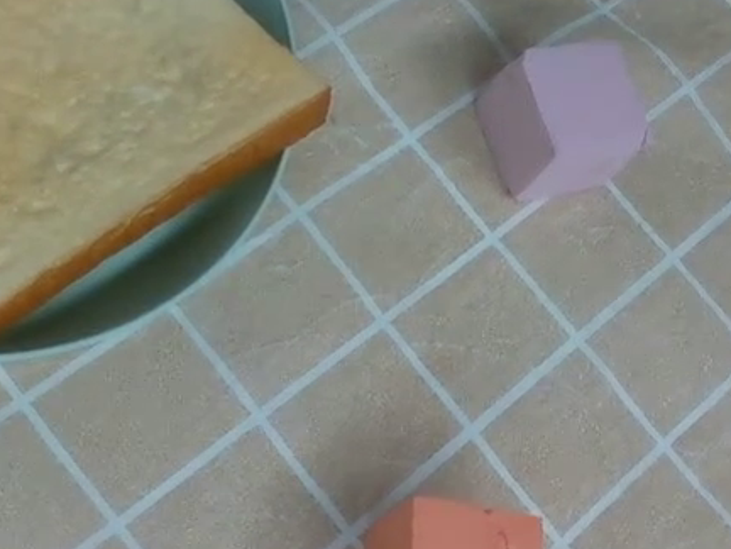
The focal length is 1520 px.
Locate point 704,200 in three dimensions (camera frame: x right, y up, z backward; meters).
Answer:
(0.110, 0.024, -0.497)

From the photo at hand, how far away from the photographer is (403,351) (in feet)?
1.433

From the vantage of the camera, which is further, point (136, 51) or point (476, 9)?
point (476, 9)

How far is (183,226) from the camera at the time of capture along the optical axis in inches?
16.50

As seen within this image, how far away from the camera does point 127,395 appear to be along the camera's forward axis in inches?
15.88

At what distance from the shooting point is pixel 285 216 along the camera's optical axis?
441 millimetres

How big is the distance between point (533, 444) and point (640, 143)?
0.097m

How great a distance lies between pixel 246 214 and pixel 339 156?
0.173 ft

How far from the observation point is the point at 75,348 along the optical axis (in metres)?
0.390

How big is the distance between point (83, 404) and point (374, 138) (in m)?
0.125

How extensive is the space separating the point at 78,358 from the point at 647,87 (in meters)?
0.217

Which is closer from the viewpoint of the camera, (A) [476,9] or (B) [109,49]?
(B) [109,49]

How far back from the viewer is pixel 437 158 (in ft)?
1.536

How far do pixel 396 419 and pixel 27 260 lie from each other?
0.371ft

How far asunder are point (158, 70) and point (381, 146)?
0.083 m

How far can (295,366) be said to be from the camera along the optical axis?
1.390 ft

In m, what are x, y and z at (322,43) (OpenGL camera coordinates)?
(-0.013, 0.072, -0.470)

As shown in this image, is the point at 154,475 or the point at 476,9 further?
the point at 476,9

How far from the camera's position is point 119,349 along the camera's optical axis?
1.337 ft

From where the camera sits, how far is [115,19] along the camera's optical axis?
0.412 meters

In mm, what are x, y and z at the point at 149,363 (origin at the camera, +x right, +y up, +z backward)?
(-58, -24, -409)
